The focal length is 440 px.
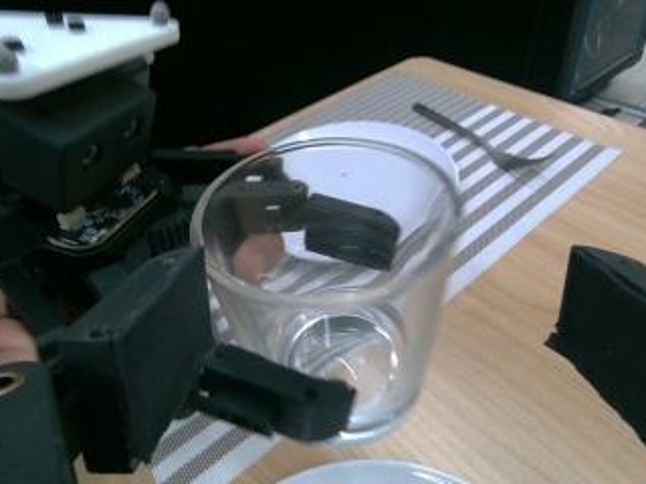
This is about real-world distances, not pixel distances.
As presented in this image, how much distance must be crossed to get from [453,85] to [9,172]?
507mm

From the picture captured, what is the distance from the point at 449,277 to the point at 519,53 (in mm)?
1247

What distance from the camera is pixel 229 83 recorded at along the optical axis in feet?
3.883

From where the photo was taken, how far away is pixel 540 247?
0.327m

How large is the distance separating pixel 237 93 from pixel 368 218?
45.11 inches

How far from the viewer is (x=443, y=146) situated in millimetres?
441

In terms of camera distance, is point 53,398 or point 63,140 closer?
point 53,398

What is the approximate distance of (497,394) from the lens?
253 millimetres

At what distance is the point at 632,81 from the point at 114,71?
6.997ft

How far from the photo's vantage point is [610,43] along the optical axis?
1.499 meters

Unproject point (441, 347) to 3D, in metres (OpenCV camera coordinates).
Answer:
(0.077, 0.069, 0.281)

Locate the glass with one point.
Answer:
[326,293]

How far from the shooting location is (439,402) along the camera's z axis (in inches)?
10.08

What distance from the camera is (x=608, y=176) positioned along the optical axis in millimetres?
370

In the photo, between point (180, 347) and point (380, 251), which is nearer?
point (180, 347)

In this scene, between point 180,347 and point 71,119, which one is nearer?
point 180,347

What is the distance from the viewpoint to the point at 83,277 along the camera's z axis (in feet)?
0.454

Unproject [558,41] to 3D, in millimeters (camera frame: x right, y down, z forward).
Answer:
(707, -604, 1269)
